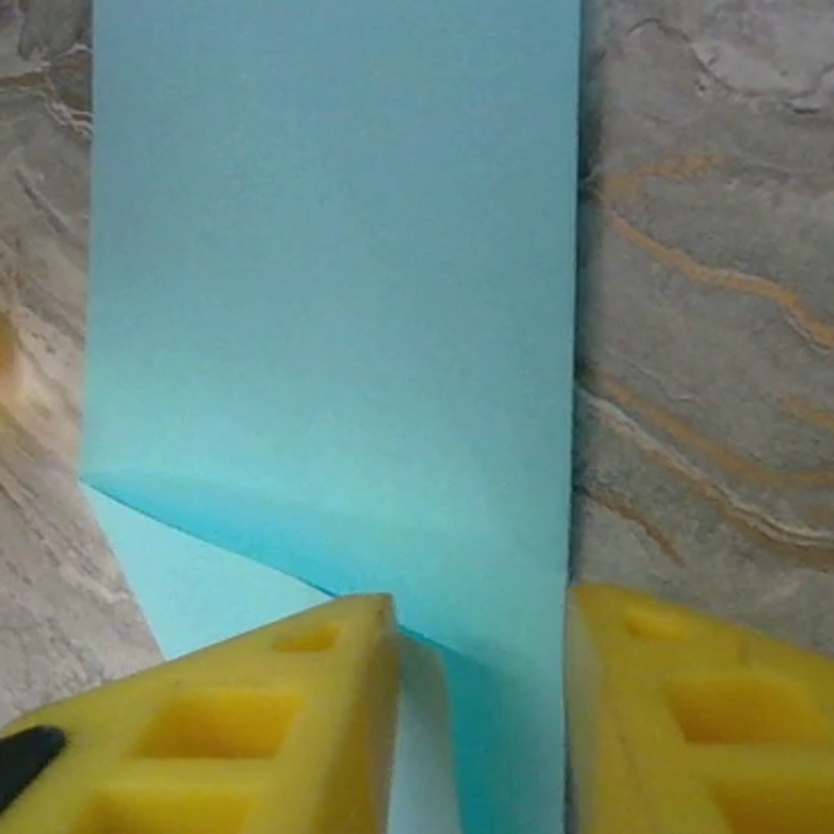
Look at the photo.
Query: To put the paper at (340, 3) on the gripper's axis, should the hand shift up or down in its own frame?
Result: up
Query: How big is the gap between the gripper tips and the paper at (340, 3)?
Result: 8.1 centimetres
